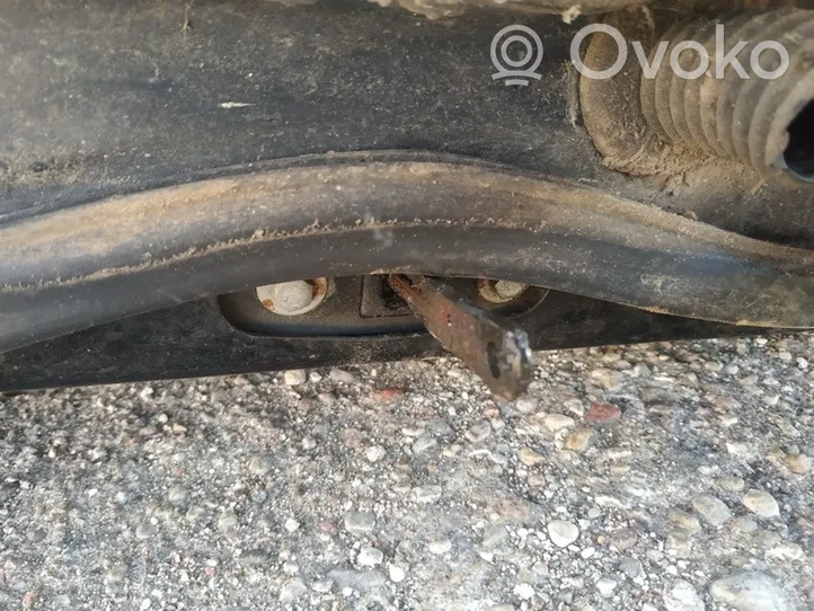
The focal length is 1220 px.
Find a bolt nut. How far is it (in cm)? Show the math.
Pixel: (293, 295)
Edges: (257, 298), (327, 292)
Size in the image = sqrt((327 - 257)^2 + (298 - 292)^2) = 70 px
True size: about 1.7 cm
Depth = focal length * true size / size in the image = 1220 * 1.7 / 70 = 29.6 cm
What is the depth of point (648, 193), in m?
0.27
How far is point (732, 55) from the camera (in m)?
0.23
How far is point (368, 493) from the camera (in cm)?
31.9
